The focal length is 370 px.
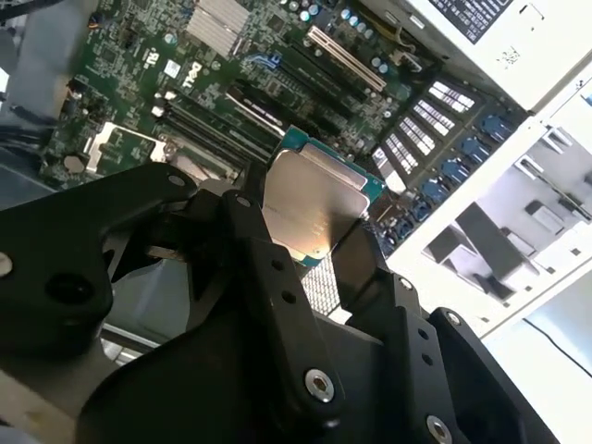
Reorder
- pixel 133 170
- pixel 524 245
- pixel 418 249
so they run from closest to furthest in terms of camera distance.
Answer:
pixel 133 170, pixel 418 249, pixel 524 245

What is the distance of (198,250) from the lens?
10.6 centimetres

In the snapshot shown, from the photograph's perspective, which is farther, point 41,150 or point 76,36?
point 41,150

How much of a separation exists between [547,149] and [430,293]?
0.24 metres

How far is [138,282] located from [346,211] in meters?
0.30

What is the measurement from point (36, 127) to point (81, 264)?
416 mm

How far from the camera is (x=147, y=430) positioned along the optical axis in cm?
5.3

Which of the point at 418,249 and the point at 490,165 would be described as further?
the point at 418,249

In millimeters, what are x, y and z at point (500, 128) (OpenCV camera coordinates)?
(142, -64, 250)

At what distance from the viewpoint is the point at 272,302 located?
7.4 centimetres

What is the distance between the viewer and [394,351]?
0.09 m

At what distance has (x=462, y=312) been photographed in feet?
1.83

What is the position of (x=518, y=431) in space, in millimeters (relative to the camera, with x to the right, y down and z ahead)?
(50, 47, 82)

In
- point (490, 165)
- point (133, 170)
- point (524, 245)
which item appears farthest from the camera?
point (524, 245)

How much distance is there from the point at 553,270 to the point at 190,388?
23.73 inches

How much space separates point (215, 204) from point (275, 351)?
2.35 inches

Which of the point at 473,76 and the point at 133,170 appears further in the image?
the point at 473,76

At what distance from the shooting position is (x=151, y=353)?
0.07m

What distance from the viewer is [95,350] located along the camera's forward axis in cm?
6.3

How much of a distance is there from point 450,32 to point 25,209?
218 mm

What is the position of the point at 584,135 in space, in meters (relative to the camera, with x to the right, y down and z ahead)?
(0.330, -0.098, 0.414)

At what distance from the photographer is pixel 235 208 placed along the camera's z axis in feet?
0.35

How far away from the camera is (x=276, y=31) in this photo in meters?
0.33
